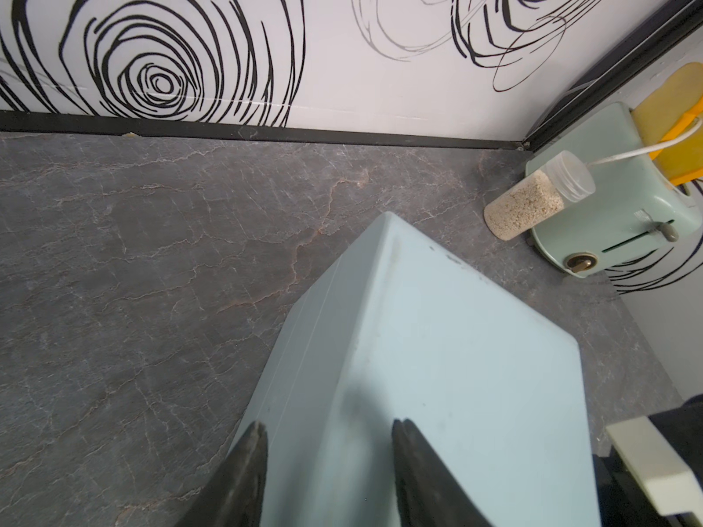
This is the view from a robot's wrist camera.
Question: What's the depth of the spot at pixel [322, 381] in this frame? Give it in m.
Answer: 0.110 metres.

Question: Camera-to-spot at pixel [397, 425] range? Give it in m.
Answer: 0.091 metres.

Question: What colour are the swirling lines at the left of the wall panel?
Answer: Black

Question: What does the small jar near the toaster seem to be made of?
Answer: Clear plastic or glass

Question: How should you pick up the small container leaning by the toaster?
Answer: Grip its sides gently, keeping it steady

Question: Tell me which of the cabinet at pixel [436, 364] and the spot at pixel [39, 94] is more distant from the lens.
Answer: The spot at pixel [39, 94].

